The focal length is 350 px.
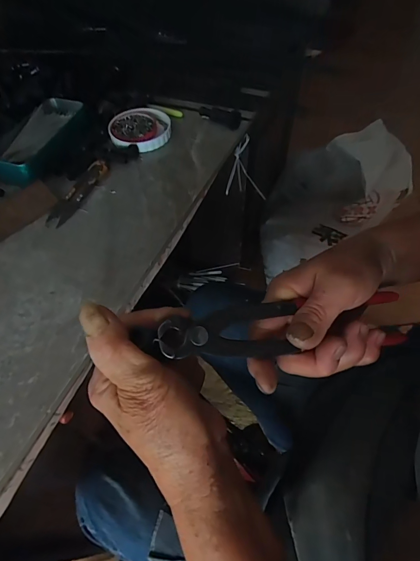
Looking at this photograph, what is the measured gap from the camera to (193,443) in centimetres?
19.5

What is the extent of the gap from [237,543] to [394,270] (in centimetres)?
23.1

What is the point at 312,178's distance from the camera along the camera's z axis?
1.094m

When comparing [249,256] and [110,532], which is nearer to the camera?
[110,532]

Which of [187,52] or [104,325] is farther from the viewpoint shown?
[187,52]

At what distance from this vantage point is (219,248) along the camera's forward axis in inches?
44.62

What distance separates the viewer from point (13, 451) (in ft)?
0.917

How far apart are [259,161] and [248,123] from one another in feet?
1.736

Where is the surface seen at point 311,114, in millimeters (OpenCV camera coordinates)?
(324, -532, 1126)

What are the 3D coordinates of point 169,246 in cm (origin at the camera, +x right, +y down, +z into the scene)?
(-4.8, -4.1, 42.0)

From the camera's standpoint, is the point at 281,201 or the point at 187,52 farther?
the point at 281,201

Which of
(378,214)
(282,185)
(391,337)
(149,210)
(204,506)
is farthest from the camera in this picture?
(282,185)

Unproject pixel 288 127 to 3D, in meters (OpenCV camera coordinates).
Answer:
(0.222, -0.431, 0.995)

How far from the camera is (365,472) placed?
0.292 meters

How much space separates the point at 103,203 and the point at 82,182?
46 mm

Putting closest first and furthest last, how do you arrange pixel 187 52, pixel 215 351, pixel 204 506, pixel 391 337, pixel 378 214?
pixel 204 506, pixel 215 351, pixel 391 337, pixel 187 52, pixel 378 214

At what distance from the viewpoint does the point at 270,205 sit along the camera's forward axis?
120.5 cm

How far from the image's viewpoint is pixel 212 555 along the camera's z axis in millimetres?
184

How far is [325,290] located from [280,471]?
0.977 ft

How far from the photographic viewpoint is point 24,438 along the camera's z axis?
11.24 inches

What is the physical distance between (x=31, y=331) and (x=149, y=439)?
205 mm

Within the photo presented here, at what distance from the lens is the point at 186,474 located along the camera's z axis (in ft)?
0.631

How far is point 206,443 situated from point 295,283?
124 mm
